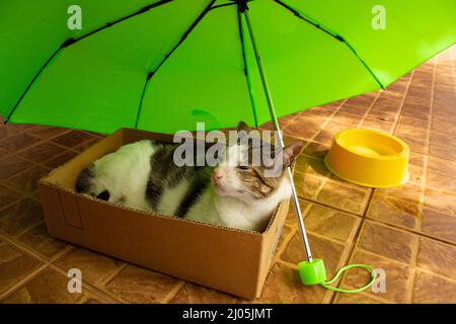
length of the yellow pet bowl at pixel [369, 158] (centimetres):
17.2
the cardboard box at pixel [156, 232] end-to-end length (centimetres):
37.1
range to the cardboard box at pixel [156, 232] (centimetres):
71.6
